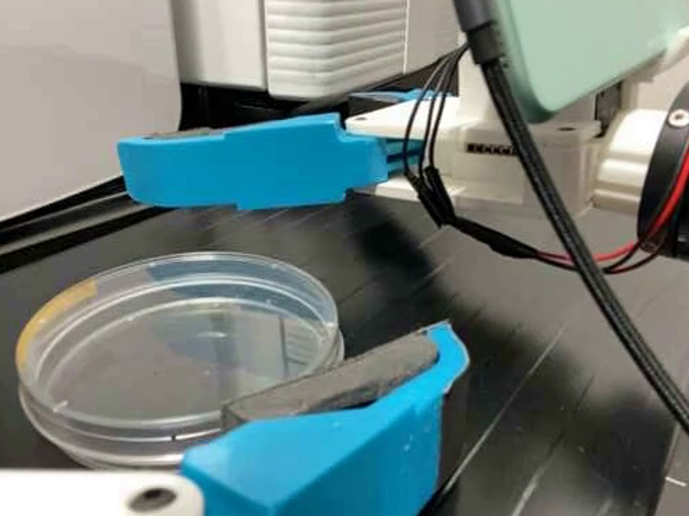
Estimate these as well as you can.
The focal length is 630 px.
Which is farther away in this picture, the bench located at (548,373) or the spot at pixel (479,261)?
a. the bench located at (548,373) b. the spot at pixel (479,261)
b
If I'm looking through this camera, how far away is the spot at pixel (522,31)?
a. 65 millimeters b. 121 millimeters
b
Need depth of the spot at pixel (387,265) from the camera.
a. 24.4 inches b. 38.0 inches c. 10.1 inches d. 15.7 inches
c
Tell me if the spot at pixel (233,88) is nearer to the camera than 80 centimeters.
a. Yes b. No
a
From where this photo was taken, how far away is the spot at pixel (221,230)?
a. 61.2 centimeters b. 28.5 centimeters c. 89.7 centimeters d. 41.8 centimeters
b
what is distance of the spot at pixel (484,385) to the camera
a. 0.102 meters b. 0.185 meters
b
